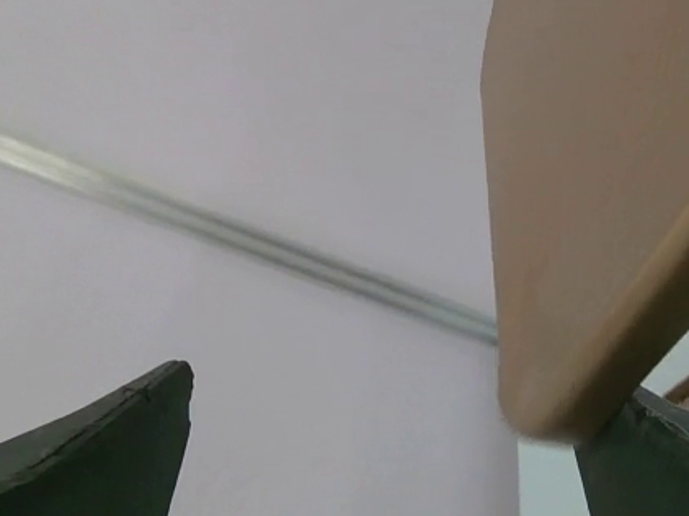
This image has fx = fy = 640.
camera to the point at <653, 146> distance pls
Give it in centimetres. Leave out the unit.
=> 9.3
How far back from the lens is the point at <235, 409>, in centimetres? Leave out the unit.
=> 71.3
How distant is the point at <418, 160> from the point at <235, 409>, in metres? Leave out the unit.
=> 0.354
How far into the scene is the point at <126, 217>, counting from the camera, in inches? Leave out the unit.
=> 34.0
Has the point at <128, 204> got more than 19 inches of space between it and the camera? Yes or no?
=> Yes.
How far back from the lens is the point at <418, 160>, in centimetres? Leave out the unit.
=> 75.5
